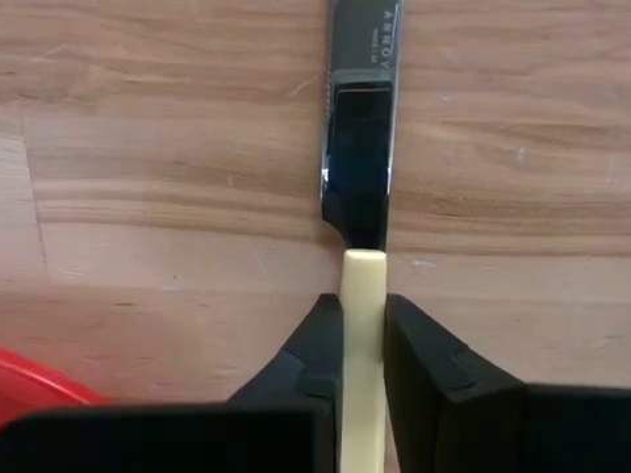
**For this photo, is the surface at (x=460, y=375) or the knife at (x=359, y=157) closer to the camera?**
surface at (x=460, y=375)

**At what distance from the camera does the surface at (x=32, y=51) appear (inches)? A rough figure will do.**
4

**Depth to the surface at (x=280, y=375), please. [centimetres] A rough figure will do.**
6

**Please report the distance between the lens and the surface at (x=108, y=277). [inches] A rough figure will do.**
4

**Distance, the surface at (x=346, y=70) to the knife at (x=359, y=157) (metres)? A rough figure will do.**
0.02

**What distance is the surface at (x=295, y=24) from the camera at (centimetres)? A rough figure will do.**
10

